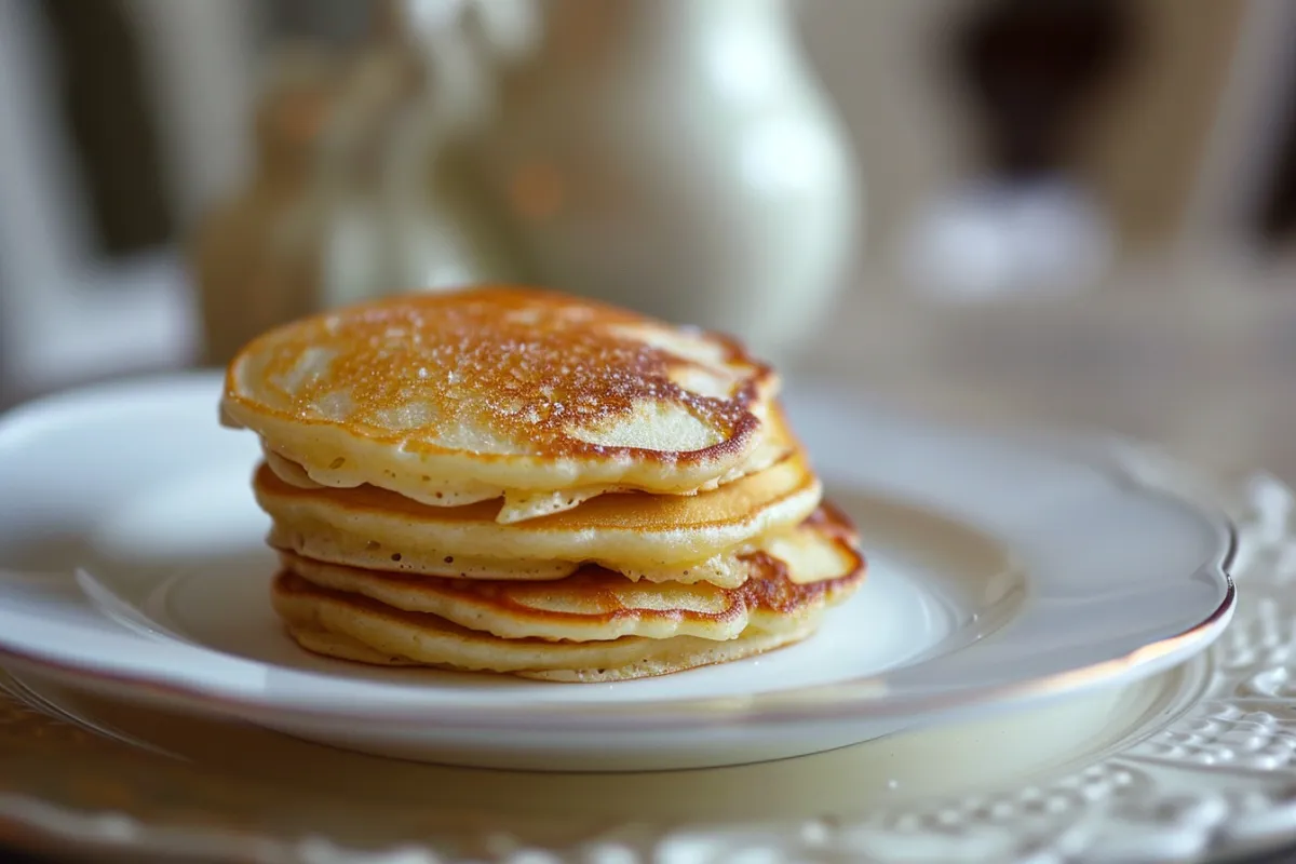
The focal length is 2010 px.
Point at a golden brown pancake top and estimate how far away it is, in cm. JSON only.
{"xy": [491, 372], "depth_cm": 35.0}
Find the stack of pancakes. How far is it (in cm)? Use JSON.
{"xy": [532, 489], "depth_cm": 32.9}
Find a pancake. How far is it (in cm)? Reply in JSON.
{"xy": [623, 599], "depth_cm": 33.7}
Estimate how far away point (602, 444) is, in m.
0.333
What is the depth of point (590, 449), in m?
0.330
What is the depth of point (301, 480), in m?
0.345
